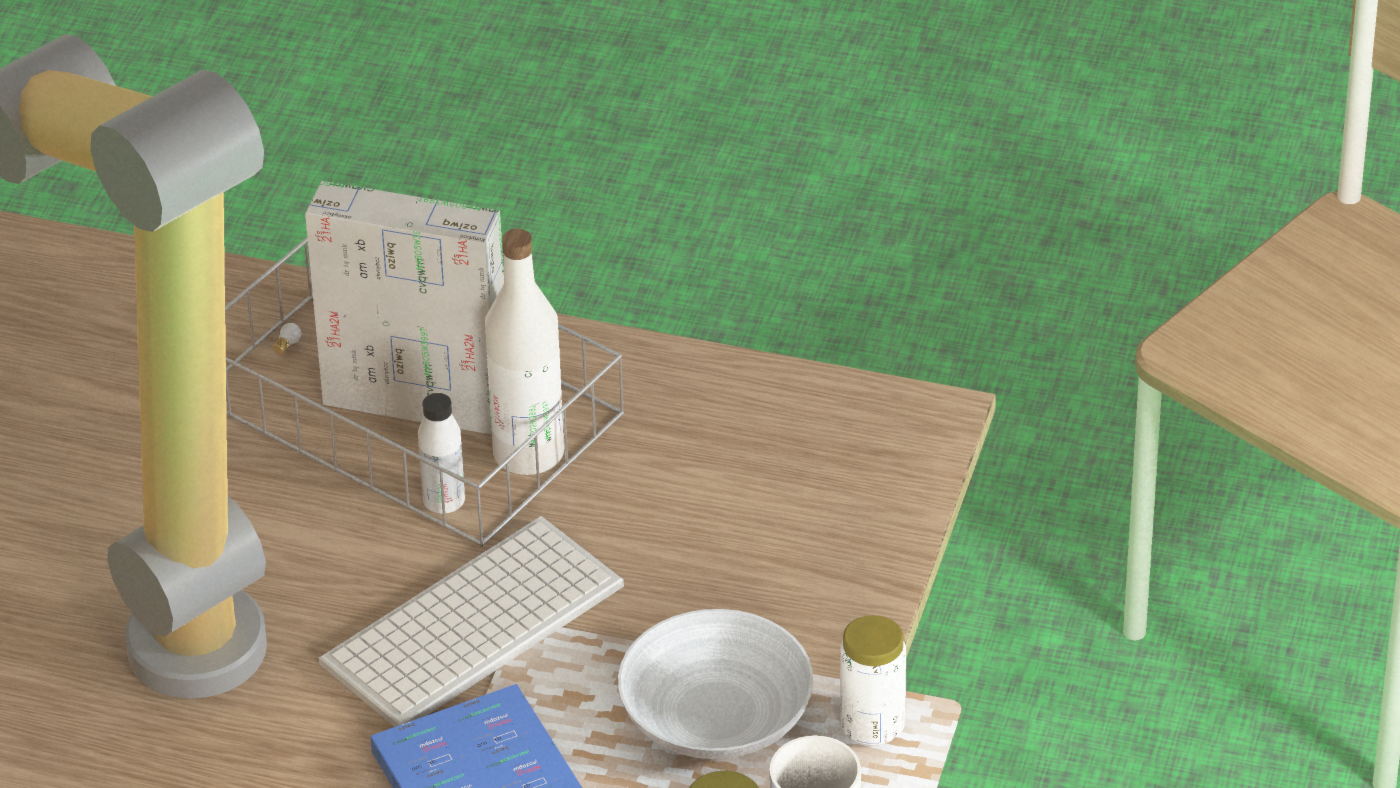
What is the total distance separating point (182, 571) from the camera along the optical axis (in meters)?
4.89

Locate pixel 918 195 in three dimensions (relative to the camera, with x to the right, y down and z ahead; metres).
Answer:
(0.295, -0.268, 6.650)

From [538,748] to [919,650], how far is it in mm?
1204

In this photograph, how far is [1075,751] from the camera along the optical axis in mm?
5900

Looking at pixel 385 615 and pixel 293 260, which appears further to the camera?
pixel 293 260

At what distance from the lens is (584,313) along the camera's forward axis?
255.38 inches

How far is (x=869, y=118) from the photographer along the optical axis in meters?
6.77

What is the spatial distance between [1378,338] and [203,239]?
1.73 m

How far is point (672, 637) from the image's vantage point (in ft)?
16.40

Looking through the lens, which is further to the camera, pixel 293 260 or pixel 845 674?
pixel 293 260

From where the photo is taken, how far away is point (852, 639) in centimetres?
485.8

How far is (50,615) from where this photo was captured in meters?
5.08

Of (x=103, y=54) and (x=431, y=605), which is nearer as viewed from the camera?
(x=431, y=605)

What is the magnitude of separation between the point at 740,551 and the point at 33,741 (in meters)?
0.76

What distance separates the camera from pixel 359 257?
514.6 centimetres

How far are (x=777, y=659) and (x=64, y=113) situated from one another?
91.9 cm

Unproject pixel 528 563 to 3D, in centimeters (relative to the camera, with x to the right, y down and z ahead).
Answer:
(-17.8, 17.6, 510.5)
